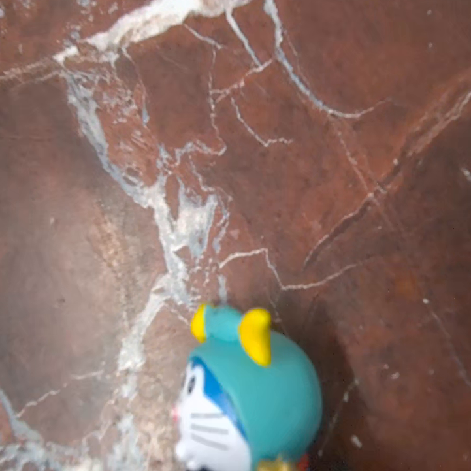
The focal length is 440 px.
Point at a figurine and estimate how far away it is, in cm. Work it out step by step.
Position in the image: (247, 409)
Endpoints: (176, 454), (306, 450)
Size in pixels = sqrt((306 - 176)^2 + (454 - 450)^2) = 130 px
True size: about 2.5 cm
Distance = focal length * true size / size in pixels = 440 * 2.5 / 130 = 8.5 cm
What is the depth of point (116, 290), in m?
0.113
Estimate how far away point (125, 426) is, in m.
0.106
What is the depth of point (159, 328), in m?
0.110
